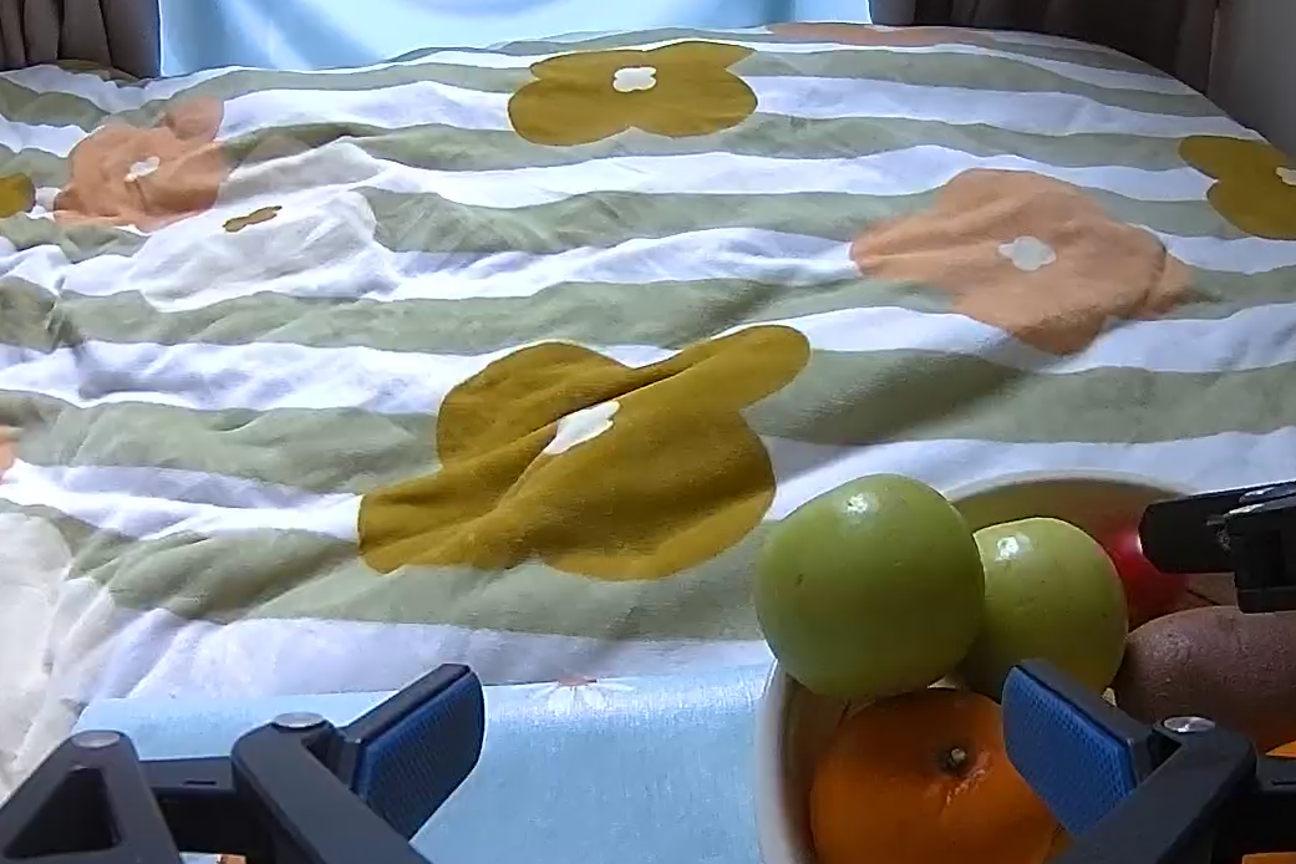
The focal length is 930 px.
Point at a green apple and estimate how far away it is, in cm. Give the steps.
Location: (870, 583)
Opposite edges: (757, 614), (979, 562)
Span in the image = √((979 - 757)² + (614 - 562)²) = 228 px
Real span ≈ 5.3 cm
Distance from the camera = focal length × real span / span in the image = 930 × 5.3 / 228 = 21.6 cm
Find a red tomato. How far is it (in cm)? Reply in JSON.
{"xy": [1154, 594], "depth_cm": 25.2}
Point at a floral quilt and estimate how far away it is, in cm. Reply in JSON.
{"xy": [228, 381], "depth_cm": 65.4}
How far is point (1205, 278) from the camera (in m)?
0.746
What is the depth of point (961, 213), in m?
0.800
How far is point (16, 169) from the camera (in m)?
0.851
